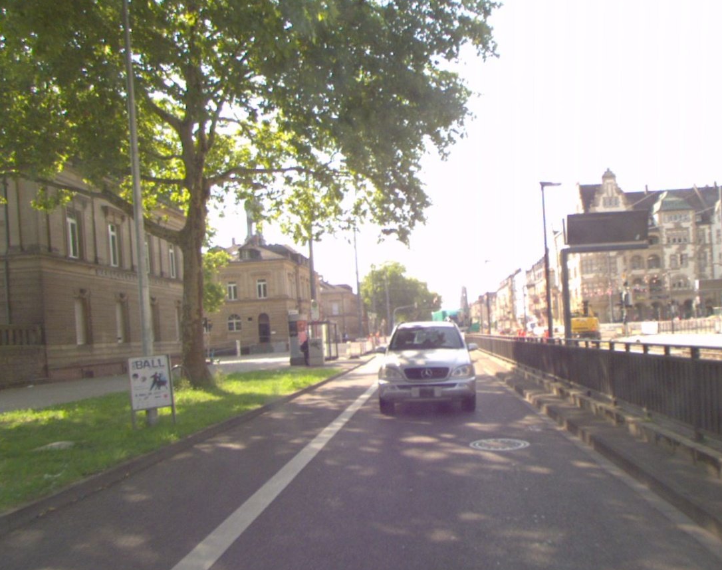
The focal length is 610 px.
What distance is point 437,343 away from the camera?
541 inches

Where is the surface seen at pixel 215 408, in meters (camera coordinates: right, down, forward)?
(-3.21, 2.86, 13.98)

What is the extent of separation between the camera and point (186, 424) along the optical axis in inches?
441

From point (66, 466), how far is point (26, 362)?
60.7ft

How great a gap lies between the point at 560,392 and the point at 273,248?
63.4 meters

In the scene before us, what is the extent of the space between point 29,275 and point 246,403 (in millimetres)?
15563

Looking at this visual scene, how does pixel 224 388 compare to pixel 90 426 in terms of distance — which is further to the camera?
pixel 224 388

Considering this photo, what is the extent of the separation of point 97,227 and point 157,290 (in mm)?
6175

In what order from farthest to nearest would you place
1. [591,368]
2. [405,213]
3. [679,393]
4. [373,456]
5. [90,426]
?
[405,213] → [90,426] → [591,368] → [373,456] → [679,393]

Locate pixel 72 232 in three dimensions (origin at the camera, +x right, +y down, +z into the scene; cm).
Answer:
(-1286, -223, 2941)

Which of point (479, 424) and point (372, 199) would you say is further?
point (372, 199)

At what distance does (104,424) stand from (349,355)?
28.5 meters

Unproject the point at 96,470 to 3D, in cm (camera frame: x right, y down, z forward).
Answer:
(-315, 227, 755)

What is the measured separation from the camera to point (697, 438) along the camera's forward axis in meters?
5.43

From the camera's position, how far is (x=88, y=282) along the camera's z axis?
29.1 m

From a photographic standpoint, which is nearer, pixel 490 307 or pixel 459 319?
pixel 490 307

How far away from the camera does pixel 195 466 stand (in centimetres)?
814

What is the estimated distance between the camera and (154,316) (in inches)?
1409

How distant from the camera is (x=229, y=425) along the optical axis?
1094cm

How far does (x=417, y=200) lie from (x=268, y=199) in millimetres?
7944

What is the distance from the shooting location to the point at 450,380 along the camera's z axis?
37.7 ft

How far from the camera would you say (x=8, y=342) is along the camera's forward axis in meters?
23.9

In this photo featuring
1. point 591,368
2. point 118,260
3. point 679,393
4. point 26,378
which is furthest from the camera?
point 118,260
